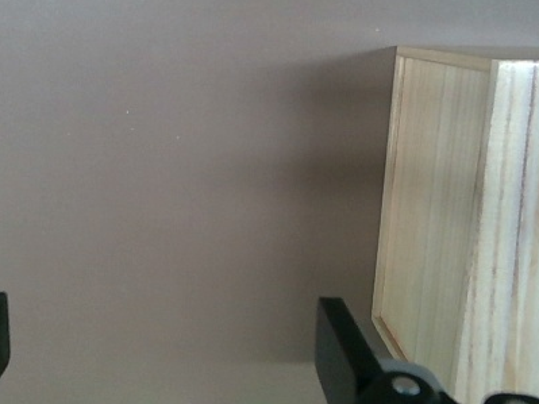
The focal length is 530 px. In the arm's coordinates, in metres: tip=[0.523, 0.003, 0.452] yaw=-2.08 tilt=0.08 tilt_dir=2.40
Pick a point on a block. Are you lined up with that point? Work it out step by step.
Block: pixel (499, 276)
Where the gripper would land: (194, 119)
Offset right in the picture ~ 0.254 m
Offset up in the picture ~ -0.106 m
Picture right, in the arm's axes = (cos(yaw), sin(yaw)) = (cos(-2.08), sin(-2.08)) = (-0.487, -0.873)
Picture up, in the arm's axes = (-sin(yaw), cos(yaw)) = (0.873, -0.487)
Move = offset right * picture right + offset up * picture up = 0.254 * (-0.487, -0.873) + (-0.106) * (0.873, -0.487) = (-0.216, -0.170) m
Target = tip + move = (0.523, 0.003) + (-0.216, -0.170) = (0.307, -0.167) m
Length of the move = sqrt((-0.216)**2 + (-0.170)**2) = 0.275 m
Lined up (within 0.02 m)? 0.275 >= 0.02, so no
